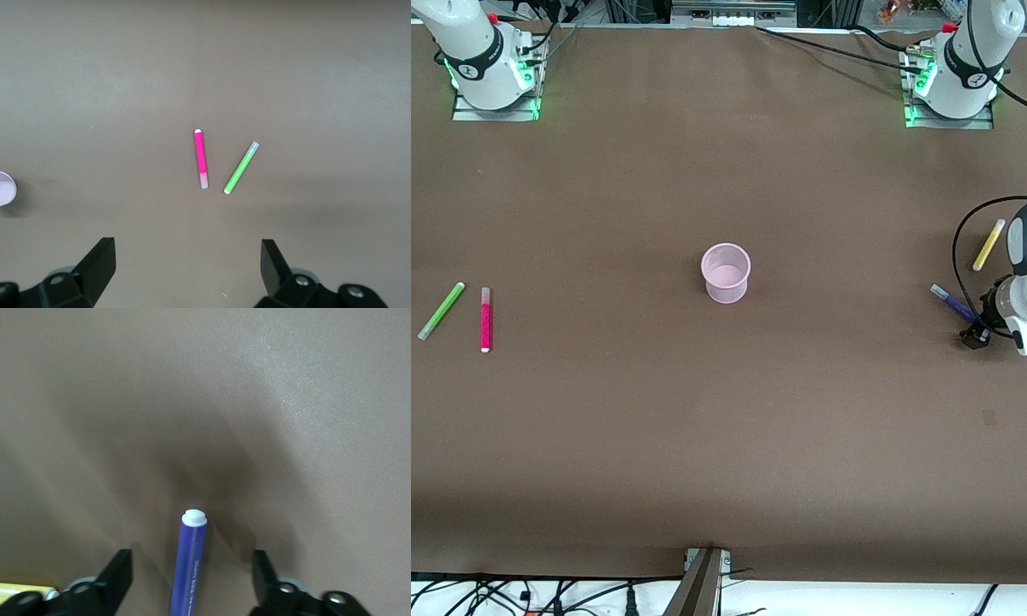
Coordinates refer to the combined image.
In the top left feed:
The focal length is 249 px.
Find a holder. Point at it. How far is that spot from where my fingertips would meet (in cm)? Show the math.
Where the fingertips would meet: pixel (190, 245), depth ≈ 16.4 cm
Holder: pixel (5, 190), depth ≈ 55.2 cm
Forward = object depth - fingertip depth = 55.2 - 16.4 = 38.8 cm
Right of the fingertips ≈ -44.2 cm
Down from the fingertips ≈ 1.9 cm
Straight-line distance = sqrt(forward^2 + right^2 + down^2) = sqrt(38.8^2 + (-44.2)^2 + 1.9^2) = 58.8 cm
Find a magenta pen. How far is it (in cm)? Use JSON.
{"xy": [202, 159], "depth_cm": 55.0}
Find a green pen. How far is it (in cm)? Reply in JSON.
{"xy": [241, 168], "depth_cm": 55.5}
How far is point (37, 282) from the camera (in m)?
0.608
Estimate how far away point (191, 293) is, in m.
0.606
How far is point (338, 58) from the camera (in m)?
0.528
